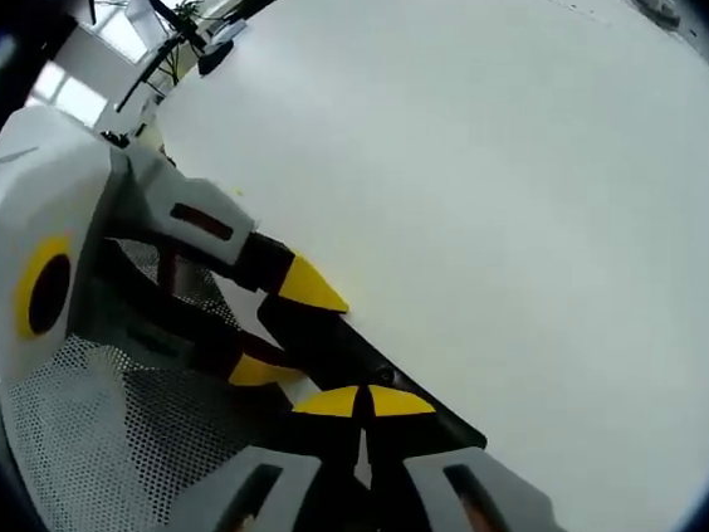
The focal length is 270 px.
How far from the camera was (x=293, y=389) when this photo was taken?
15.1 centimetres

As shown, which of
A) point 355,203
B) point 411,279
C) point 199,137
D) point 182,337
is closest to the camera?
point 182,337

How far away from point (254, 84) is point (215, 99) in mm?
87

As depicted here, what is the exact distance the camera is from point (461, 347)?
12.4cm

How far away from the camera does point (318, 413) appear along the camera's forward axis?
8.0cm

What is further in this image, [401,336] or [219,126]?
[219,126]

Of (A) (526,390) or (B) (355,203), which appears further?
(B) (355,203)

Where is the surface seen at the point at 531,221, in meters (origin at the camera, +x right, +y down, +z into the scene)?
(0.099, -0.025, 0.124)

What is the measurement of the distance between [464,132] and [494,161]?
30 millimetres

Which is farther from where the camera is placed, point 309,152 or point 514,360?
point 309,152

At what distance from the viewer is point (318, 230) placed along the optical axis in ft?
0.558

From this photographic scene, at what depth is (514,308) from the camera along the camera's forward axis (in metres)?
0.118

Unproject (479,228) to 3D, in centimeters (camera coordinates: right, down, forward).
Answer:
(6.9, -2.1, 13.4)

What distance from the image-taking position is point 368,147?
17.3 cm

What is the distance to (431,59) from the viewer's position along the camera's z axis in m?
0.176

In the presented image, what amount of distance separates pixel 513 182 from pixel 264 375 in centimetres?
17.7

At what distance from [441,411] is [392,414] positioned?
5.0 cm

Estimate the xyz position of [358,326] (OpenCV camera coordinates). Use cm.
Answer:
(0.2, 3.4, 14.6)

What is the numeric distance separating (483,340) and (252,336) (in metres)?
0.123

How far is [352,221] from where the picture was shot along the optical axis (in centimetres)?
16.3

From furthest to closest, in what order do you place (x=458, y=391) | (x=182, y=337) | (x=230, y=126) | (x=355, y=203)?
(x=230, y=126) > (x=355, y=203) > (x=458, y=391) > (x=182, y=337)

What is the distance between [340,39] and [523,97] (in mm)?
223

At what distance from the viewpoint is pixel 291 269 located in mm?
115
